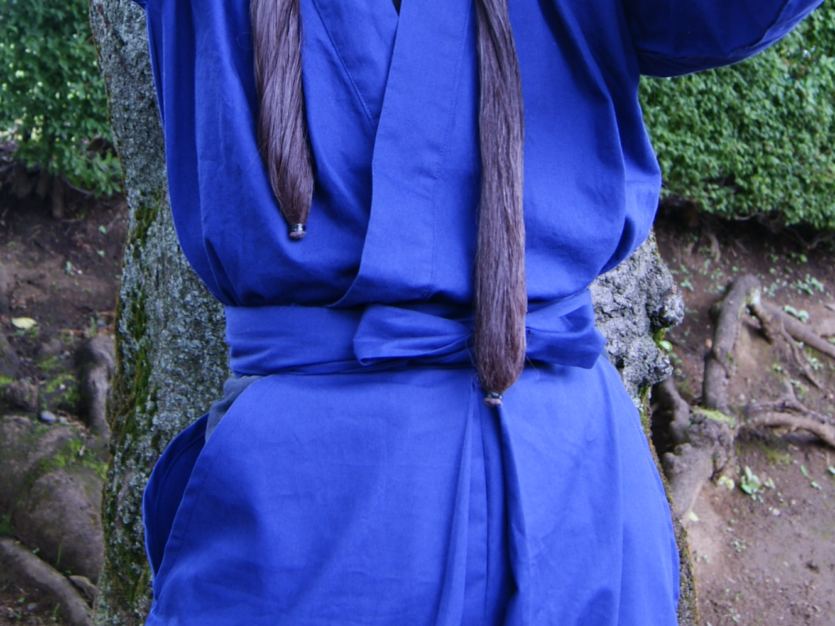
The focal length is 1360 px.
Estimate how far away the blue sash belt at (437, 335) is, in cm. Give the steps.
Edge pixels: (228, 342), (595, 328)
Real size: about 26.5 cm
Apparent size = sqrt((595 - 228)^2 + (342 - 328)^2) = 367 px
Depth = focal length * real size / apparent size = 1360 * 26.5 / 367 = 98.2 cm
